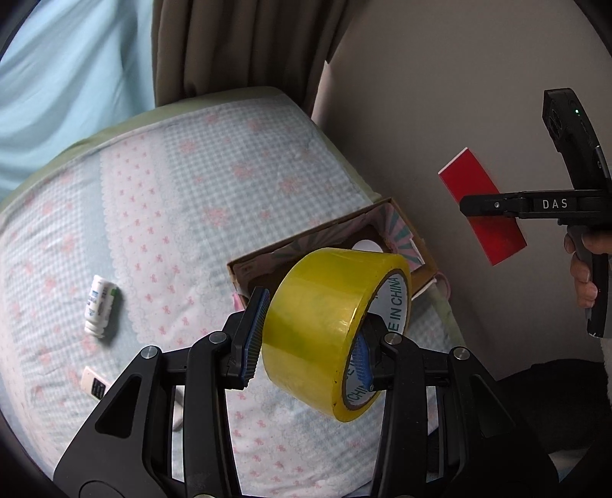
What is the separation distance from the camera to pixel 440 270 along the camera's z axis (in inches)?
25.44

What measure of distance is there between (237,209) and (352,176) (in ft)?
0.982

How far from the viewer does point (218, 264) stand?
397 mm

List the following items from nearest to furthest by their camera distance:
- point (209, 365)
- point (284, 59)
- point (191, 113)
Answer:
1. point (209, 365)
2. point (191, 113)
3. point (284, 59)

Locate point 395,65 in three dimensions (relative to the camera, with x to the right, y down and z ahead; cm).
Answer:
(24.5, -46.3, 48.9)

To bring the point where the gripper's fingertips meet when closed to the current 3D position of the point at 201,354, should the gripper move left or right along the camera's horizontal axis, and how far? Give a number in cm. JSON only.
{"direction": "left", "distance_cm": 3.4}

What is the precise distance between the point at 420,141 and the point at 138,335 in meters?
0.778

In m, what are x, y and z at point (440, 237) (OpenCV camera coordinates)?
(0.392, 0.009, 0.613)

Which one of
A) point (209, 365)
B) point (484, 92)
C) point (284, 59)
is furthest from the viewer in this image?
point (284, 59)

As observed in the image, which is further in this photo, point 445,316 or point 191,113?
point 191,113

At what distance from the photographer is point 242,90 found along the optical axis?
2.093 feet

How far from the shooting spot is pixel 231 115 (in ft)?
1.822

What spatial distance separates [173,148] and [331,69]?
0.595 meters

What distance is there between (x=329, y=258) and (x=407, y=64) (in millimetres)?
631

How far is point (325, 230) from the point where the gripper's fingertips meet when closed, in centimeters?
25.3

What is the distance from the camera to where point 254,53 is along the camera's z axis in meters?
0.587

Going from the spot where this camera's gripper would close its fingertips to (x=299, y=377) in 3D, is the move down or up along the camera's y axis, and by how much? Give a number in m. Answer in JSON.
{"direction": "down", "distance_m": 0.026}

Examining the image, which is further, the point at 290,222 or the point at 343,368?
the point at 290,222

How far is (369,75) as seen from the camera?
57.9 centimetres

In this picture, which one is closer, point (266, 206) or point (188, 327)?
point (188, 327)

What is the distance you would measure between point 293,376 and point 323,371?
0.019 metres

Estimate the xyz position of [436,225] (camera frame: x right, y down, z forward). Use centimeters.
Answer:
(37.8, -2.6, 61.3)

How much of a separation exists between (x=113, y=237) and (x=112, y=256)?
0.040 meters

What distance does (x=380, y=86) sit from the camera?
57.0 centimetres

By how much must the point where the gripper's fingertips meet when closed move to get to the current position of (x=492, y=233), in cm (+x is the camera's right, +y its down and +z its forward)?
(16.9, -3.5, 3.4)

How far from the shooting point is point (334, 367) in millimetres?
76

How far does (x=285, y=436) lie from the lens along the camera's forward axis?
28.7 centimetres
